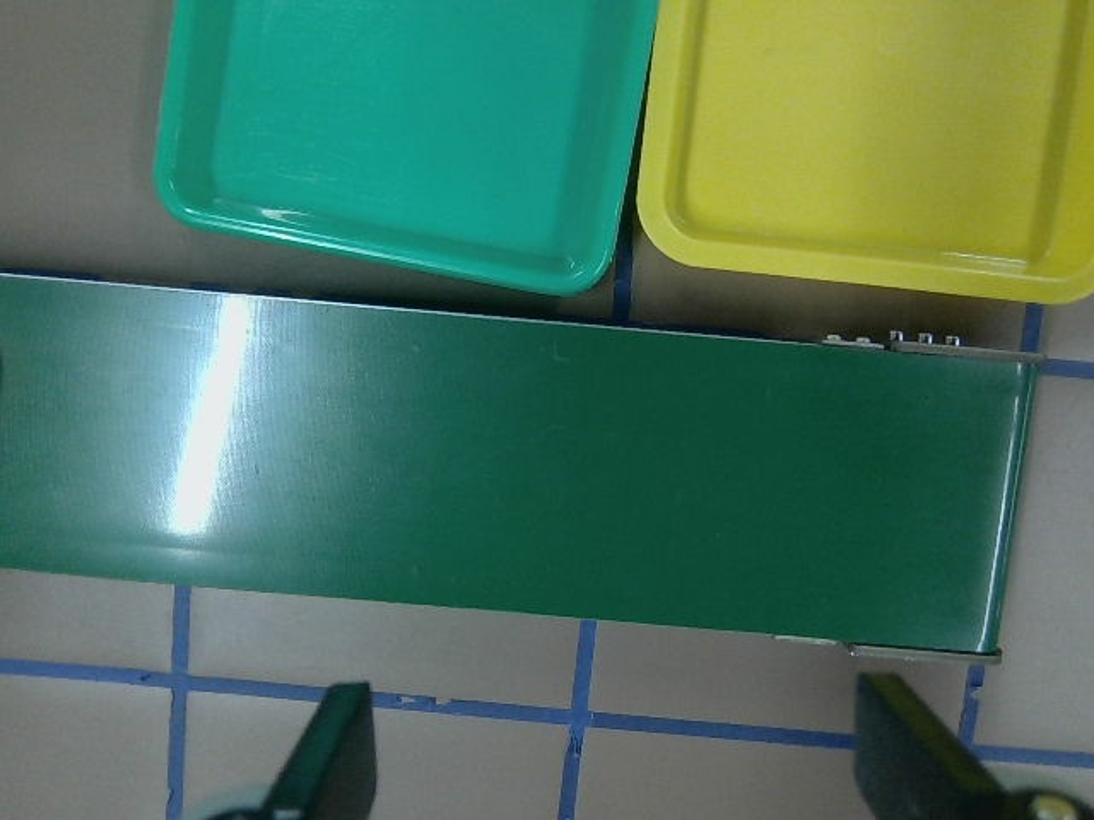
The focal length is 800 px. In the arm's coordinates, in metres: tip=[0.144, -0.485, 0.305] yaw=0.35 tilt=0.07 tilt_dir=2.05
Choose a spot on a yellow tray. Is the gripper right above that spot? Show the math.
Yellow tray: pixel (894, 144)
Spot straight below the gripper: (580, 502)
Gap right in the picture ≈ 0.180 m
Gap up in the picture ≈ 0.189 m
Picture right, in the arm's axes = (cos(yaw), sin(yaw)) = (cos(0.35), sin(0.35)) = (0.939, 0.343)
Picture up, in the arm's axes = (-sin(yaw), cos(yaw)) = (-0.343, 0.939)
Move = gap right · picture right + gap up · picture up = 0.180 · (0.939, 0.343) + 0.189 · (-0.343, 0.939) = (0.104, 0.239) m
Target = tip + move = (0.144, -0.485) + (0.104, 0.239) = (0.248, -0.246) m
Length of the move = √(0.104² + 0.239²) = 0.261 m
Lined up (within 0.02 m)? 0.261 ≥ 0.02, so no
